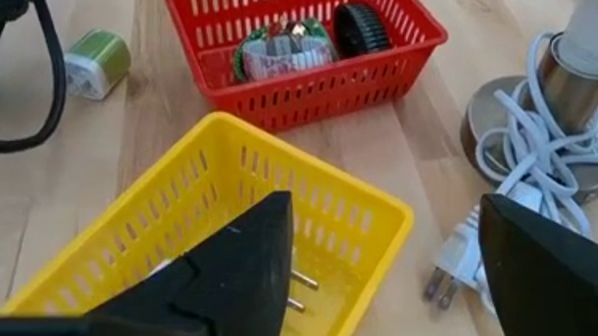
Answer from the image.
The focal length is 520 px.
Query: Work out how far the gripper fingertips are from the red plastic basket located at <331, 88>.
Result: It measures 20.7 cm.
